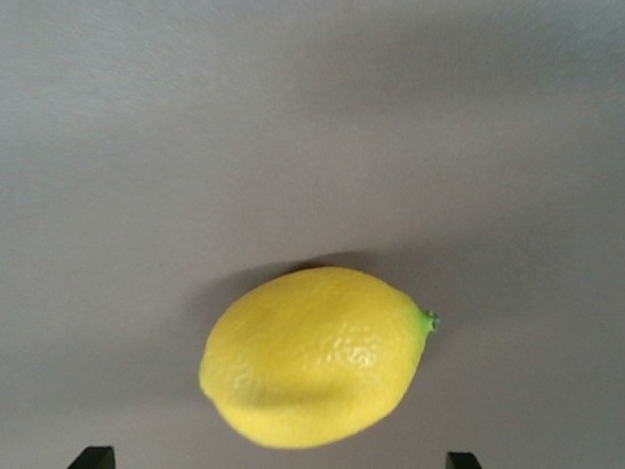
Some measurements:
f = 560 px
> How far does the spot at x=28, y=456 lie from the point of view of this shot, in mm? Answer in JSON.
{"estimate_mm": 267}
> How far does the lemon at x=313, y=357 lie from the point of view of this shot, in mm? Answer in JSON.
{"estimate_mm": 186}
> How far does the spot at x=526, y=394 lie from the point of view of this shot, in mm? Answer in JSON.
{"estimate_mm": 253}
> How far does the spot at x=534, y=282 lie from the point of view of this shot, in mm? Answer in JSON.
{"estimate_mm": 238}
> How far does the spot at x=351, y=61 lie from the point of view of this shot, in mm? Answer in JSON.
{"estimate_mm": 214}
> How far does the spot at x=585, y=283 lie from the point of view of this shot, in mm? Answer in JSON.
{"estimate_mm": 237}
